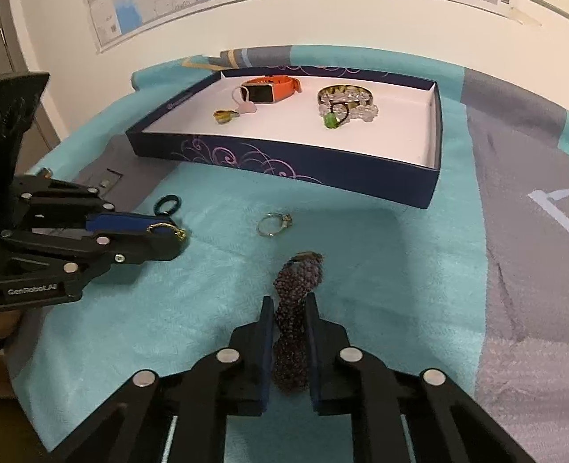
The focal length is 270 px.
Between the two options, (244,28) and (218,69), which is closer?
(244,28)

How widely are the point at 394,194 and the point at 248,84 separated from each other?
0.223 m

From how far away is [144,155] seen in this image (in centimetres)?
26.1

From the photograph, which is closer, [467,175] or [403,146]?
[467,175]

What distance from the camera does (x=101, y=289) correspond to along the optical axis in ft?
0.499

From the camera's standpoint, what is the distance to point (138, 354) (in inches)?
4.72

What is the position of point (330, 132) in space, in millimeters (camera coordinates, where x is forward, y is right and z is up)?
(229, 41, 88)

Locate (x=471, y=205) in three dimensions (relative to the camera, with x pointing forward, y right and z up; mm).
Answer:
(155, 130, 19)

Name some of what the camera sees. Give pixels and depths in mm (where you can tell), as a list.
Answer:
- dark beaded bracelet [295, 285]
- teal cloth [418, 268]: 133 mm

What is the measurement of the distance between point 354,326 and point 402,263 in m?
0.045

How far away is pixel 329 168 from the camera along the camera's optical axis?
0.172 meters

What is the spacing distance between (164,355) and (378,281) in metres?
0.117

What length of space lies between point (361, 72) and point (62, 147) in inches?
20.66

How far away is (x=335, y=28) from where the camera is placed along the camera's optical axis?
308 millimetres

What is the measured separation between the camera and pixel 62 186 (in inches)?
5.77

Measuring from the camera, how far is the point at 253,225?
170 millimetres

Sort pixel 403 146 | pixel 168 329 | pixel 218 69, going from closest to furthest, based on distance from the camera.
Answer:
1. pixel 168 329
2. pixel 403 146
3. pixel 218 69

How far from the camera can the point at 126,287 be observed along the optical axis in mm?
150
